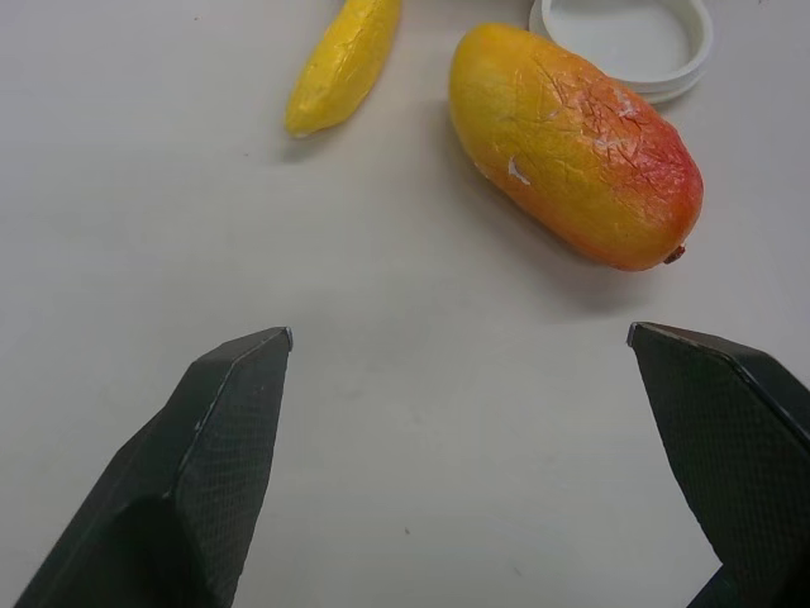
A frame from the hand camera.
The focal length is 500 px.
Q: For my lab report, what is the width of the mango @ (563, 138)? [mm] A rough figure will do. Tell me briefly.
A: Around 52 mm across.
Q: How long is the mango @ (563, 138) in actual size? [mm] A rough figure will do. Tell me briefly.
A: 106 mm or so.
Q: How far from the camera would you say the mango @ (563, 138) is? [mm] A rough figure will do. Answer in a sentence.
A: The mango @ (563, 138) sits about 165 mm away.
